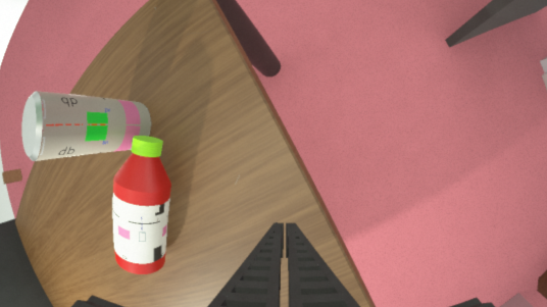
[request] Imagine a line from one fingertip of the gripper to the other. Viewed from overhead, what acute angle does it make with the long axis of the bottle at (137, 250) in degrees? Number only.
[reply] 75
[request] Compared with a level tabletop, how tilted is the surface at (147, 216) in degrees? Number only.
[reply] 56
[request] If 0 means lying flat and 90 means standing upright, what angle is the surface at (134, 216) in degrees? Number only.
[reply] 31
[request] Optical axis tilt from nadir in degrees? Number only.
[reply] 14
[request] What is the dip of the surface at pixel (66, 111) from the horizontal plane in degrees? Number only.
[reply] 90
